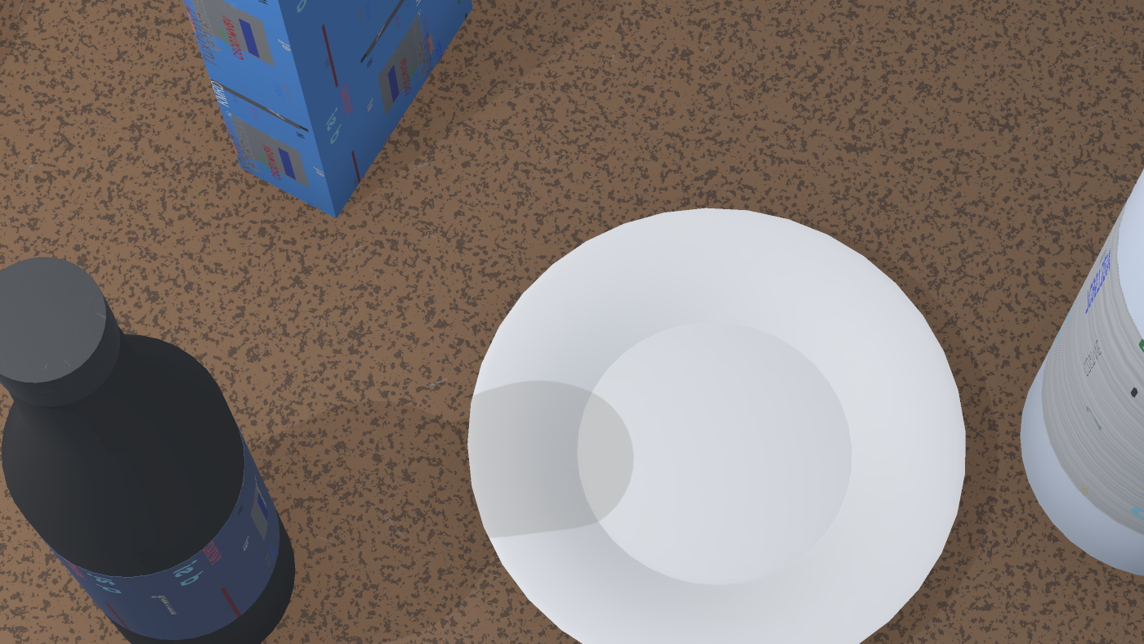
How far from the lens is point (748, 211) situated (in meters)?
0.782

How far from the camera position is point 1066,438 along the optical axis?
712mm

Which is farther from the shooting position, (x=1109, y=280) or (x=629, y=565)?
(x=629, y=565)

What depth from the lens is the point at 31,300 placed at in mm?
545

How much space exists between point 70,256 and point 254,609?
0.149 m

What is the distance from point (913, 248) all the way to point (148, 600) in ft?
0.920

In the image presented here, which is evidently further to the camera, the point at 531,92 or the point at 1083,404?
the point at 531,92

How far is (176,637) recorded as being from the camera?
70.9 cm

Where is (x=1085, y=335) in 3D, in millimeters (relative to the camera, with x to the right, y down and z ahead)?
(141, 4, 669)

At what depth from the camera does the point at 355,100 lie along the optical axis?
75.9 centimetres

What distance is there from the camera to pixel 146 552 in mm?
624

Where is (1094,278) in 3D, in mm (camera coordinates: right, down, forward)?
(142, -12, 660)

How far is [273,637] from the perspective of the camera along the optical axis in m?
0.754

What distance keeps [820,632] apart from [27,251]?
0.287 meters

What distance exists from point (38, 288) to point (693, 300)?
284mm

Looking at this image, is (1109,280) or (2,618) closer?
(1109,280)

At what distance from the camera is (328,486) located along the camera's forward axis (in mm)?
770
